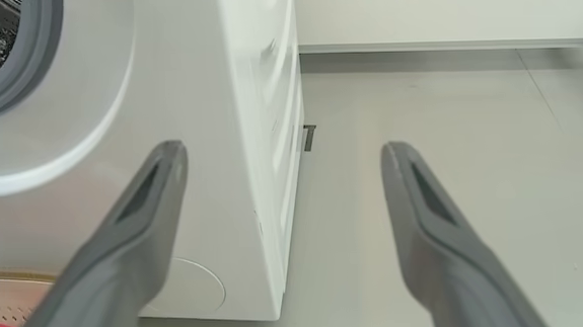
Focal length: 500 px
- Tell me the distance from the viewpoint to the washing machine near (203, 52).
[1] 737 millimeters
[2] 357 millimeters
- 2
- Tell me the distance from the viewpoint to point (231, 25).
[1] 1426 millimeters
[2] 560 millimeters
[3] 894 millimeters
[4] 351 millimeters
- 4
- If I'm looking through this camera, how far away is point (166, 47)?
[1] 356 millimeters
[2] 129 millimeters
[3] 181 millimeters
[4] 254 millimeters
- 1
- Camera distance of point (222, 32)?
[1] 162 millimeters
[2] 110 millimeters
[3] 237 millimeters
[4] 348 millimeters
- 4
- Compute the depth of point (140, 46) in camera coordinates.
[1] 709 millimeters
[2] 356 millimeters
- 2
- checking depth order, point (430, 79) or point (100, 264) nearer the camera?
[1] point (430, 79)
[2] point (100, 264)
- 2
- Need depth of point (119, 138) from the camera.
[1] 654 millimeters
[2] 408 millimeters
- 2
